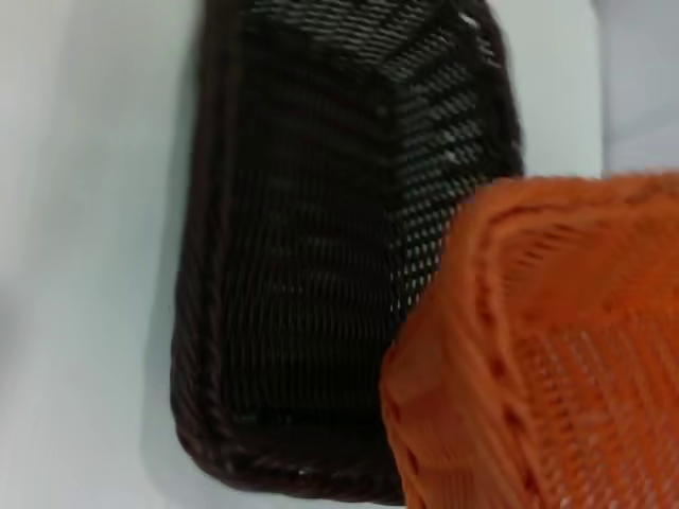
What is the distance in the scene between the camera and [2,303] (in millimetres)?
280

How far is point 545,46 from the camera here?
2.088ft

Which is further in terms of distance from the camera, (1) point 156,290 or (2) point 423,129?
(2) point 423,129

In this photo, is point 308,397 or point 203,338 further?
point 308,397

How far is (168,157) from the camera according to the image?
1.136 feet

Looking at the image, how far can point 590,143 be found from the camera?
0.65 meters

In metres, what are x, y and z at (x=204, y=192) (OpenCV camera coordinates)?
(-0.062, -0.028, 0.278)

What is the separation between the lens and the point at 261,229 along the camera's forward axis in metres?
0.37

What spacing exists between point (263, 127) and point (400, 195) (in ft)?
0.37

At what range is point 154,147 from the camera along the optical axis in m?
0.34

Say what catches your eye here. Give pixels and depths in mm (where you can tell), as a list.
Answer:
- brown basket [319,244]: 395 mm
- orange basket [552,362]

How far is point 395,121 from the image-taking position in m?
0.46

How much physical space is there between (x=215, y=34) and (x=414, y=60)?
0.603 ft

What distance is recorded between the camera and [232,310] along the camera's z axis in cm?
34.7

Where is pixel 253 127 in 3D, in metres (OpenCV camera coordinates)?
(-0.055, -0.076, 0.380)

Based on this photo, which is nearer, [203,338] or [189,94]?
[203,338]

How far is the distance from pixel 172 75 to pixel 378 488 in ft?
0.80

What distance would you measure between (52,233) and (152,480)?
12.5 centimetres
